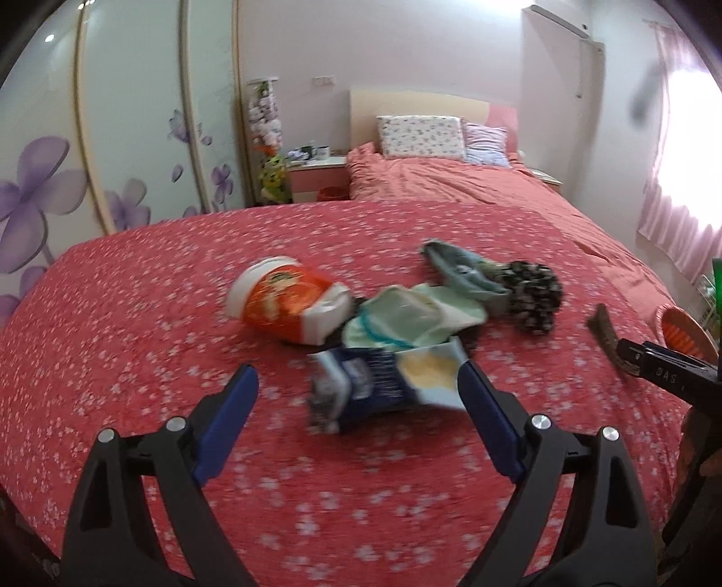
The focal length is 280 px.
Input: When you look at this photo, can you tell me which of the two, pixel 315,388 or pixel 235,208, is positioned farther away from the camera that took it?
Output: pixel 235,208
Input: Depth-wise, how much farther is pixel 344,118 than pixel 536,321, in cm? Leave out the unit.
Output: 166
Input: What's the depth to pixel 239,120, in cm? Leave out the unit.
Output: 168
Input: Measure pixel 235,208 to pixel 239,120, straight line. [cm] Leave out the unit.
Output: 72
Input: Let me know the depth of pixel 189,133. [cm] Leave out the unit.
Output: 110
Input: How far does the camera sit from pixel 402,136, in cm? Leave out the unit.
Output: 176
